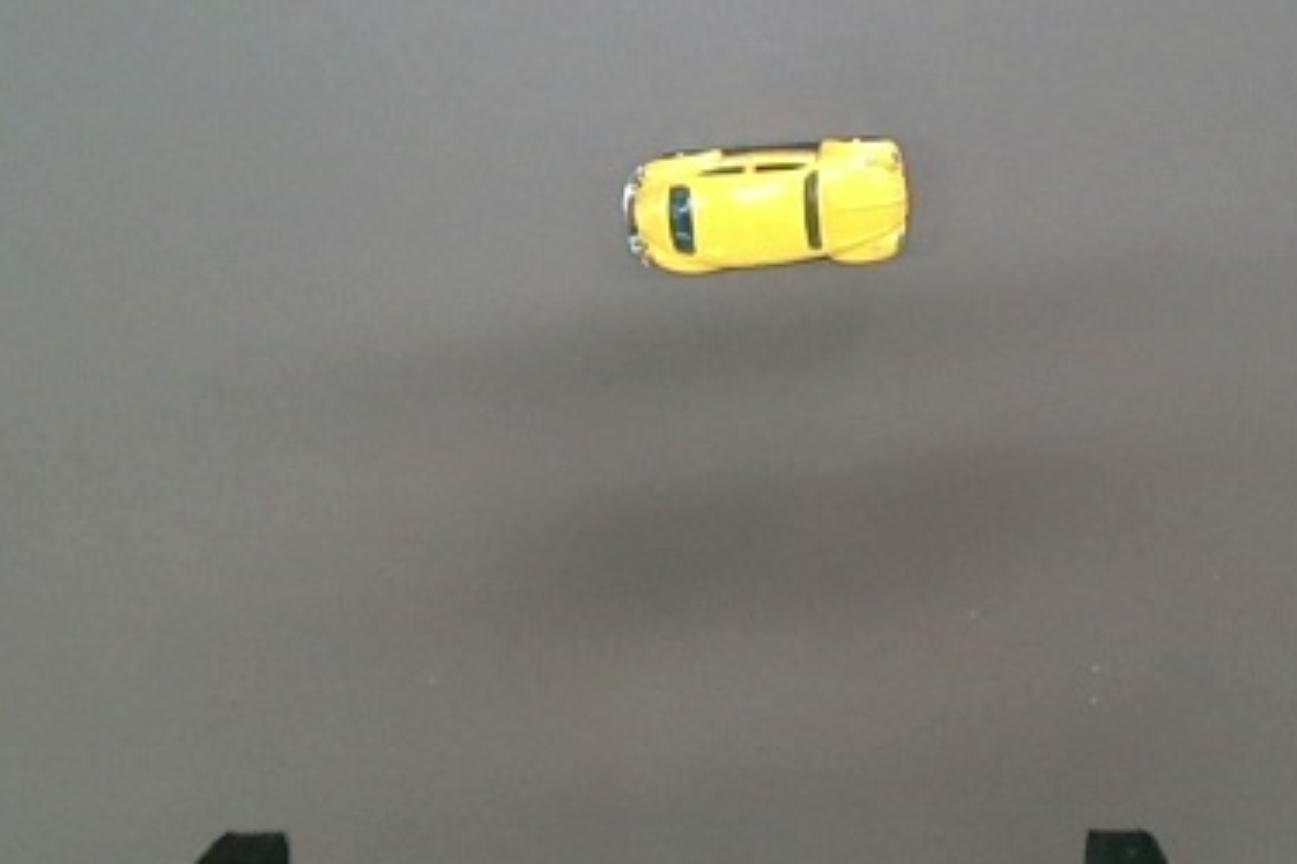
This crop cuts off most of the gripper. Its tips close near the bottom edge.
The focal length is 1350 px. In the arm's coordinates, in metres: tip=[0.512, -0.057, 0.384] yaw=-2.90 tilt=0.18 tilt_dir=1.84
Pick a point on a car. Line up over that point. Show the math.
Car: at (768, 206)
Going straight down, the gripper lands at: (743, 253)
Offset right in the image ~ 0.009 m
Offset up in the image ~ 0.019 m
Image right, in the arm's axes = (cos(yaw), sin(yaw)) = (cos(-2.90), sin(-2.90)) = (-0.971, -0.239)
Image up, in the arm's axes = (-sin(yaw), cos(yaw)) = (0.239, -0.971)
Move = offset right * image right + offset up * image up = 0.009 * (-0.971, -0.239) + 0.019 * (0.239, -0.971) = (-0.004, -0.021) m
Goal = tip + move = (0.512, -0.057) + (-0.004, -0.021) = (0.508, -0.078) m
Length of the move = sqrt((-0.004)**2 + (-0.021)**2) = 0.021 m
Lined up to begin with (within 0.02 m)? 0.021 >= 0.02, so no
